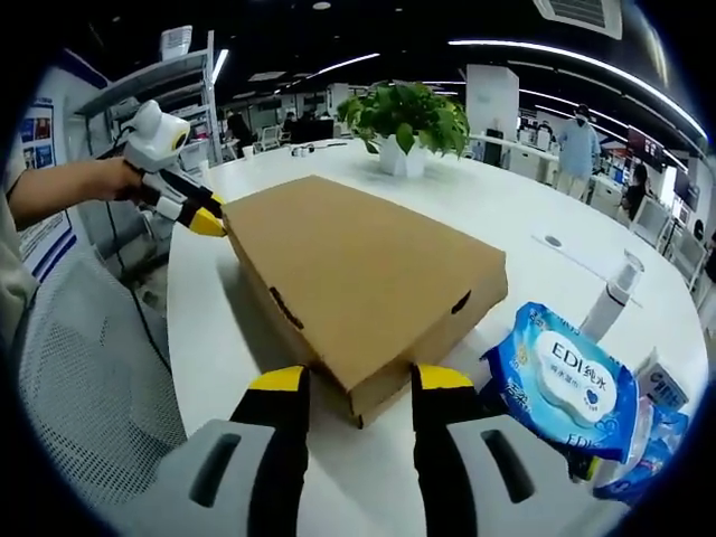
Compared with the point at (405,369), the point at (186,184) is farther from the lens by 0.133 metres.
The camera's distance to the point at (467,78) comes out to 3.733 metres.
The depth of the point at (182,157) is 1.507 metres.
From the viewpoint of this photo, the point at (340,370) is 0.092 metres away.
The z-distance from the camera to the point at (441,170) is 0.741 metres.
